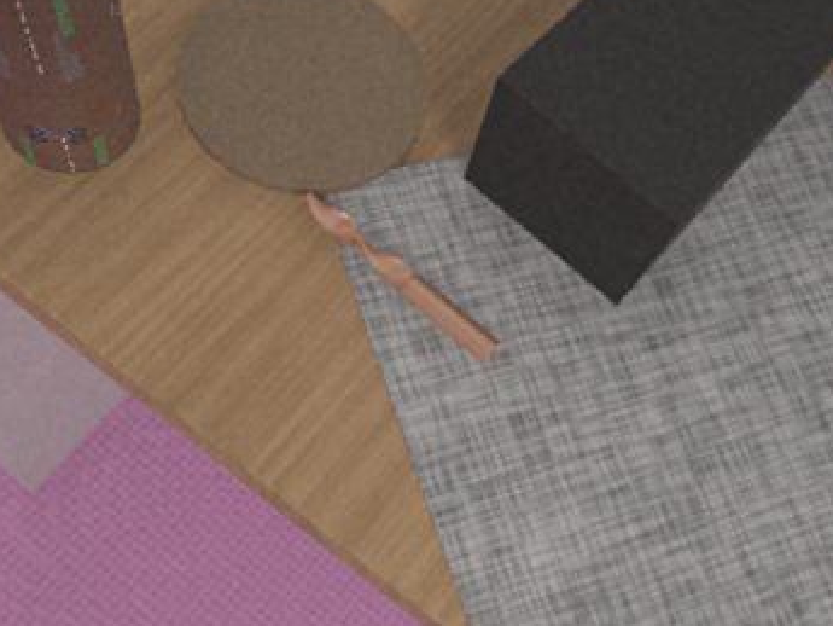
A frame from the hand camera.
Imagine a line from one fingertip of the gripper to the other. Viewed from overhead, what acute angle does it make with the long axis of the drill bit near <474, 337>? 40 degrees.
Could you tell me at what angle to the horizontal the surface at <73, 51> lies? 90 degrees.
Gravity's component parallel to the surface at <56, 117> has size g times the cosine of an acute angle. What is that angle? 0 degrees.
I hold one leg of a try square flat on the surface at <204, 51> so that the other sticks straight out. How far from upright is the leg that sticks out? 0 degrees.
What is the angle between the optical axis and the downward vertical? 26 degrees.
